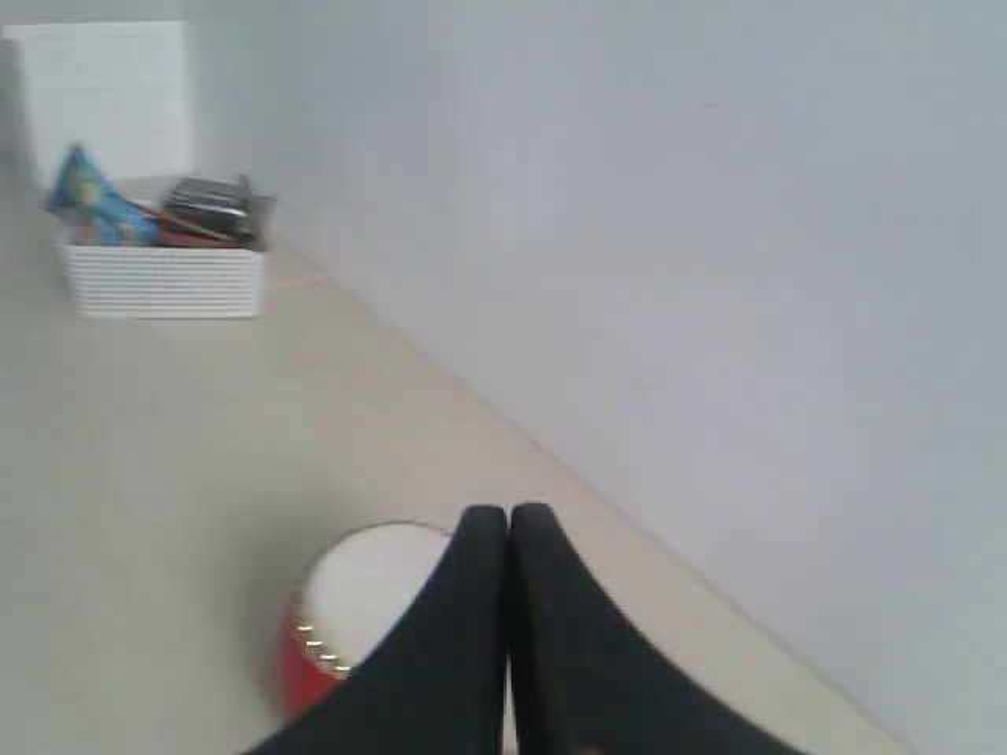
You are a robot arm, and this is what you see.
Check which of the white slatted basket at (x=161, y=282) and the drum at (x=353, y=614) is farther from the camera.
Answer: The white slatted basket
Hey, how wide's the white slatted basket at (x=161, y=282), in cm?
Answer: About 8.8 centimetres
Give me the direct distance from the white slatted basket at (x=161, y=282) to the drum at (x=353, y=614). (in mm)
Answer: About 569 millimetres
